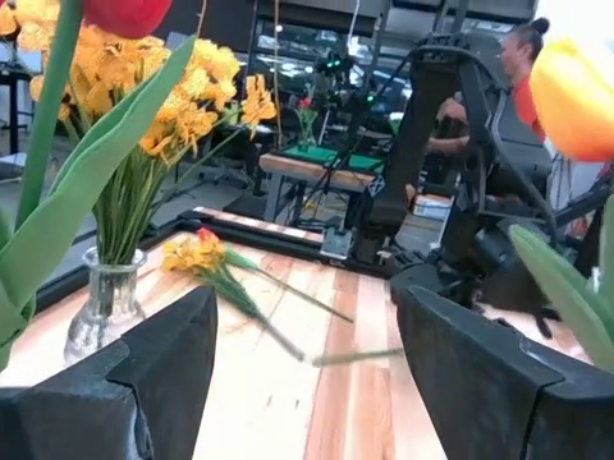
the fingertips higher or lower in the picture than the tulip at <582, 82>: lower
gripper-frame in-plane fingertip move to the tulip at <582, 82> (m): right: 0.095, then up: 0.056
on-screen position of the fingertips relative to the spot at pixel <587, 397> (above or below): above
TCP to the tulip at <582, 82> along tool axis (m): 0.052
